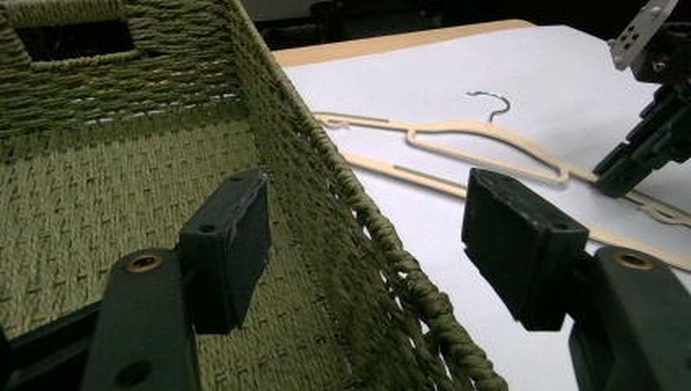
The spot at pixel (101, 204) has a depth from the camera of 275 millimeters.
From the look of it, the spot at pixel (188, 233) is 72 millimeters from the camera.
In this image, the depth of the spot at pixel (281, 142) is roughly 236 millimeters.
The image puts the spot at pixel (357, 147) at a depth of 352 millimeters.
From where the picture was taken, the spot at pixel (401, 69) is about 480 millimeters away.
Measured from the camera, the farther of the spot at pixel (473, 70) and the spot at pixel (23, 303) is the spot at pixel (473, 70).
